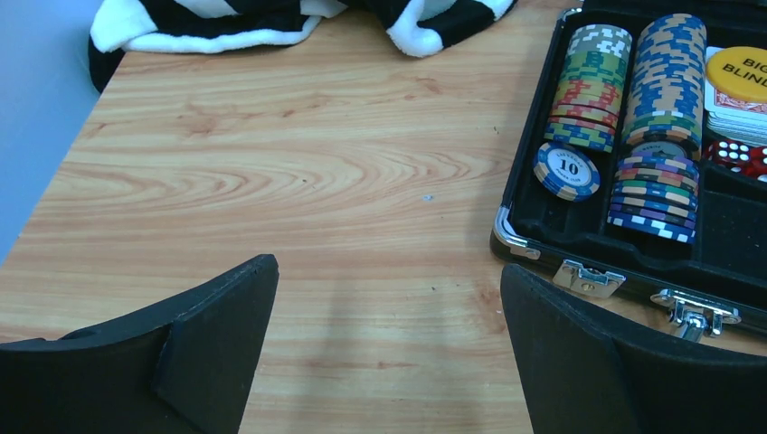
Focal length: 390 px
[request] If we only count the gripper's forward direction, how far is the chip at (x=565, y=171) from the fingertips in centimeters? Tell me briefly.
[reply] 8.4 cm along the approach axis.
[request] how far is the case at (x=701, y=279) away from the gripper tips
(Unit: centimeters) Tell me briefly.
[reply] About 15.2 cm from the case at (x=701, y=279).
[request] Is the yellow dealer button located on the left relative to the gripper in this image? Reply YES or NO.
[reply] NO
[request] Which way is the chip at (x=565, y=171), left or right of the gripper jaws? Tell me briefly.
[reply] From what I can see, right.
[request] With 20 cm more along my pointing direction, would I still be short of the yellow dealer button? Reply YES or NO.
[reply] NO
